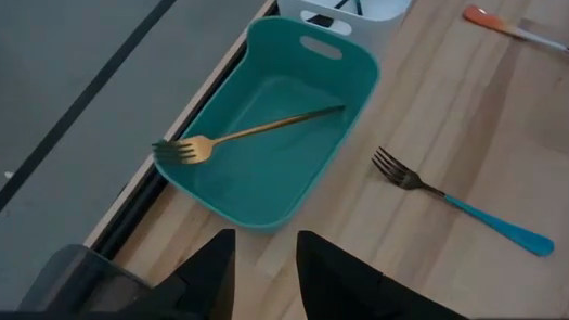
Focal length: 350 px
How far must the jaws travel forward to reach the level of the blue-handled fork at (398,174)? 24.1 centimetres
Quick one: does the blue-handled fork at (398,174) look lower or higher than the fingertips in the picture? higher
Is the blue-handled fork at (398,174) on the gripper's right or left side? right
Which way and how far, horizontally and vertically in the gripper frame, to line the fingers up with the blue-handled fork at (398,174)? right by 14.8 centimetres and down by 5.1 centimetres
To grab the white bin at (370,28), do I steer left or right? right
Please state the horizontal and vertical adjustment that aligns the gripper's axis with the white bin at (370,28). right by 11.6 centimetres and up by 8.6 centimetres
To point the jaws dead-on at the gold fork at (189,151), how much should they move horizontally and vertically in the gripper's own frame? left by 6.0 centimetres and down by 2.5 centimetres
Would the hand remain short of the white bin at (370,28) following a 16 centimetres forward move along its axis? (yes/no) yes
